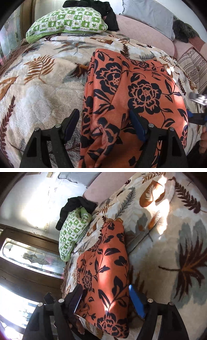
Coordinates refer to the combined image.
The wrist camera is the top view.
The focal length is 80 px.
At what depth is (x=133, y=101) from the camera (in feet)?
0.38

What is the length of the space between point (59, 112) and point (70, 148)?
62mm

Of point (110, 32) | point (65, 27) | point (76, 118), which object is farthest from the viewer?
point (110, 32)

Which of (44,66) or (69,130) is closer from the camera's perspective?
(69,130)

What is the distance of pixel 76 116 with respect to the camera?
0.10 meters

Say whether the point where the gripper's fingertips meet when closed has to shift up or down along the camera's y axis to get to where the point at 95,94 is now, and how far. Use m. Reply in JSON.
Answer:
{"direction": "up", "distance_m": 0.028}

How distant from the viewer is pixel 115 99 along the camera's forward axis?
0.10m

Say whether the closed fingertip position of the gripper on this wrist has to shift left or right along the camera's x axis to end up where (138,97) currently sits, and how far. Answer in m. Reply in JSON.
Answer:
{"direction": "right", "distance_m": 0.058}

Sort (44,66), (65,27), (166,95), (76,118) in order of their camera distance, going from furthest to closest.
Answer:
(65,27) → (44,66) → (166,95) → (76,118)

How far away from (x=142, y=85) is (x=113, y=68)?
62 mm

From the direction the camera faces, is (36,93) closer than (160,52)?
Yes

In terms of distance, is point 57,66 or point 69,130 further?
point 57,66

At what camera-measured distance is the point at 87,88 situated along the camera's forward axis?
119 mm

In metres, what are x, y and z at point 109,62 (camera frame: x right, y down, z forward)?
(0.012, -0.048, 0.140)

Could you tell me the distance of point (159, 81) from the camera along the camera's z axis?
5.66 inches

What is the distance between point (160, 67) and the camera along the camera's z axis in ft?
0.62

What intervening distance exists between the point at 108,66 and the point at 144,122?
10.3 centimetres

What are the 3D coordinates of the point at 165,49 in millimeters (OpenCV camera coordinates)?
(555, -352, 478)

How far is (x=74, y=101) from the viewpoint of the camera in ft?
0.44

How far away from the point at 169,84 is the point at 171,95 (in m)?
0.03

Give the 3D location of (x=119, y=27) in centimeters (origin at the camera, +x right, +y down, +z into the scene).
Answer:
(11.2, -42.8, 42.3)

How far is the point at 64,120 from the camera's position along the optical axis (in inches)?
3.14

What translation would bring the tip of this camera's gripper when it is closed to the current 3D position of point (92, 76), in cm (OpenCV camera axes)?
(-1.8, -5.6, 0.1)

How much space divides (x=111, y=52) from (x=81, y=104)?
125 mm

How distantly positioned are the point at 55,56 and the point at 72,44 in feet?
0.37

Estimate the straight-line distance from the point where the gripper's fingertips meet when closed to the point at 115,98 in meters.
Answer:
0.04

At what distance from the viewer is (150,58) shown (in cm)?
35.8
